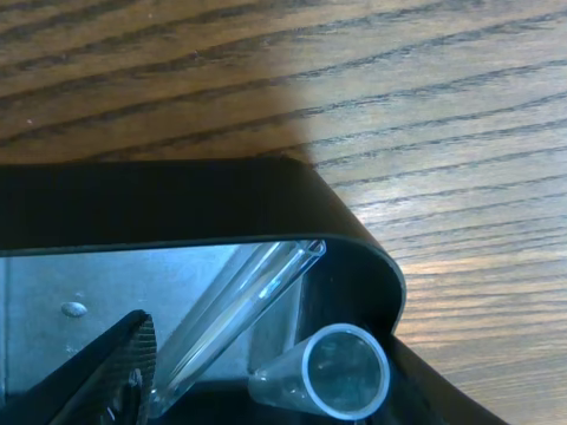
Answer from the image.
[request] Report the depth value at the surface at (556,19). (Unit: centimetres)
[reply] about 9.9 cm
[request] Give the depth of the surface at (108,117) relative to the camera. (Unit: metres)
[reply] about 0.093 m
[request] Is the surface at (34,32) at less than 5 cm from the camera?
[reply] no
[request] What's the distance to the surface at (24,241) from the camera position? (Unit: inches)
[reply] about 2.4 in
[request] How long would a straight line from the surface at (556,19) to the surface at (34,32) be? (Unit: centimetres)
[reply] about 12.1 cm
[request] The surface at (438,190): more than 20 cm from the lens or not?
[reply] no
